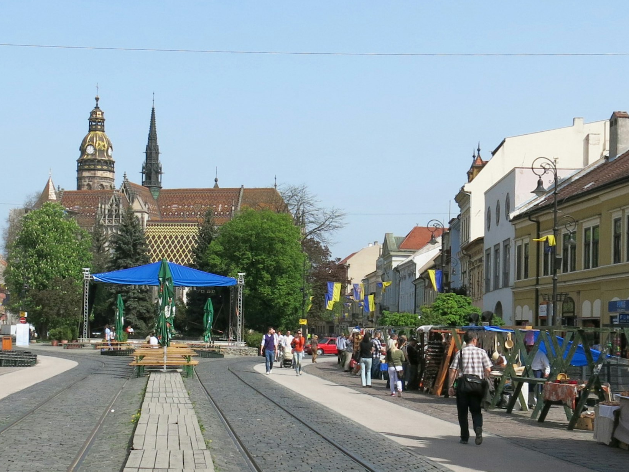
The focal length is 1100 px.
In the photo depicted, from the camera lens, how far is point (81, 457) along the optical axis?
14.4 metres

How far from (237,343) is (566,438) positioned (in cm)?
5136

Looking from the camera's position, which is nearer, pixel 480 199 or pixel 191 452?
pixel 191 452

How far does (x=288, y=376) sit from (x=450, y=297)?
25.0 ft

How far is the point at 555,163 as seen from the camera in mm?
43963

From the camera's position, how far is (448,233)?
267 feet

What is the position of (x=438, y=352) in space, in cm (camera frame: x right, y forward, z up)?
(353, 3215, -338)

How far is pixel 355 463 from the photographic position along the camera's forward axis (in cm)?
1443

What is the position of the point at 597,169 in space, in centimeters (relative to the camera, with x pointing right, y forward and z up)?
(1236, 5025, 287)

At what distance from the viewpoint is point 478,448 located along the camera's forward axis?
56.4ft

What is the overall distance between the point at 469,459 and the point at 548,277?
34.5m

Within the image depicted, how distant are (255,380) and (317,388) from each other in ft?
14.0

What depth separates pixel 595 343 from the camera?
25.4 meters

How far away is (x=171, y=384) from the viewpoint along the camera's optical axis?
28.5 meters

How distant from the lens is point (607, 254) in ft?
138

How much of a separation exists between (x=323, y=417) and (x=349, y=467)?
833 centimetres

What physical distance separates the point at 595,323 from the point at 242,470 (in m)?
31.4

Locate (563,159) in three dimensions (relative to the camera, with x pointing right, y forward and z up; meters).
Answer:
(12.90, 59.60, 3.92)

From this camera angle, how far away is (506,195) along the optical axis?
5771cm
